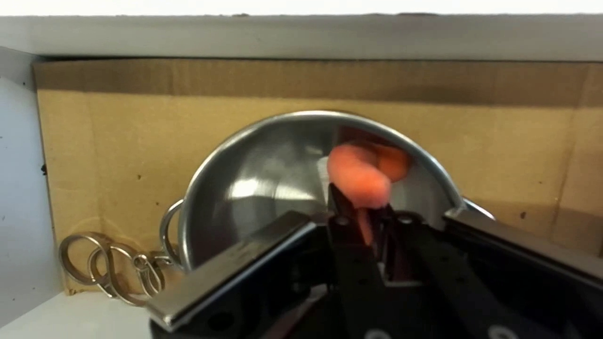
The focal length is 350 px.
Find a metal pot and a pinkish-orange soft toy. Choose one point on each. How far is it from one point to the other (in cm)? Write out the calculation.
Metal pot: pixel (273, 156), depth ≈ 18.1 cm
Pinkish-orange soft toy: pixel (353, 172), depth ≈ 15.6 cm
Difference across the image ≈ 3.9 cm
Depth difference = 18.1 - 15.6 = 2.5 cm
Total distance = √(difference across the image² + depth difference²) = √(3.9² + 2.5²) = 4.6 cm
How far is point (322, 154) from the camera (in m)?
0.182
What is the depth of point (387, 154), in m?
0.167
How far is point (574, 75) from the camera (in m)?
0.169
